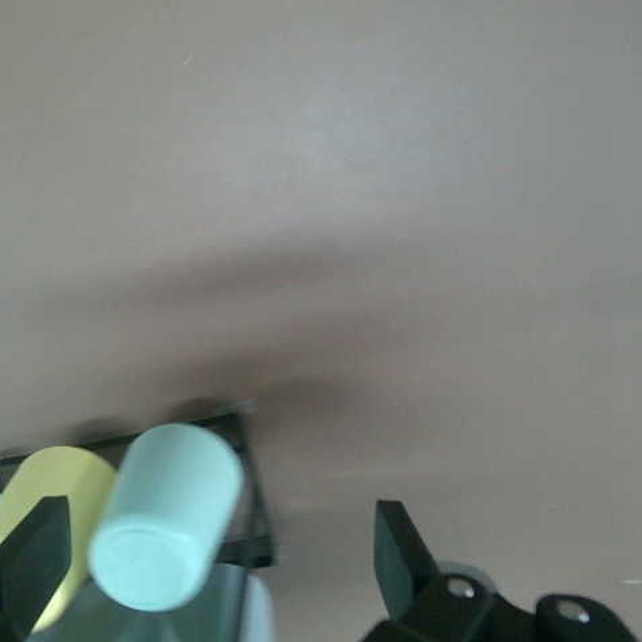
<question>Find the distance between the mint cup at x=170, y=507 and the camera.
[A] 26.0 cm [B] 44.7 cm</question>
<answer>[A]</answer>
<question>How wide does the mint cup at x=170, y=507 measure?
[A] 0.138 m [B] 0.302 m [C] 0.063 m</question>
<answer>[C]</answer>
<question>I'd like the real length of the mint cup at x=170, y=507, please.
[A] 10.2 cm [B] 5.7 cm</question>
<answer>[A]</answer>
